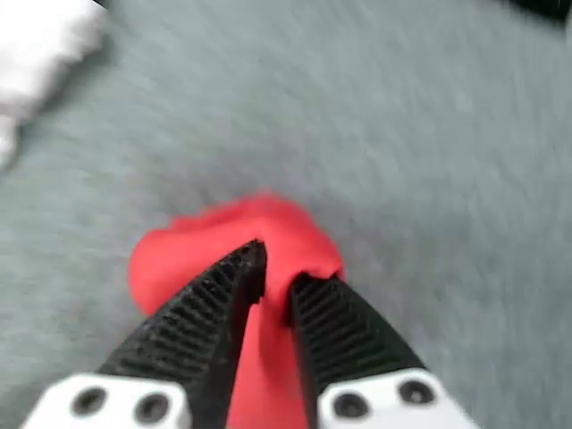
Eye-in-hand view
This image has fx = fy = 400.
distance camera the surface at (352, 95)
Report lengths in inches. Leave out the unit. 14.2
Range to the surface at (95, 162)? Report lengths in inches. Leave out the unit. 13.7
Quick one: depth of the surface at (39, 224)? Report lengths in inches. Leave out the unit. 13.3
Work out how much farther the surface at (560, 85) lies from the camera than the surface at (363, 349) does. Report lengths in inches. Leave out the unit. 10.7
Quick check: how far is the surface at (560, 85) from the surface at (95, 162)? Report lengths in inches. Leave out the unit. 16.3
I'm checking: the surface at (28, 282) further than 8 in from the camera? yep
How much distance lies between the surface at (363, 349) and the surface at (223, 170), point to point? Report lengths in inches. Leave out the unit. 10.8
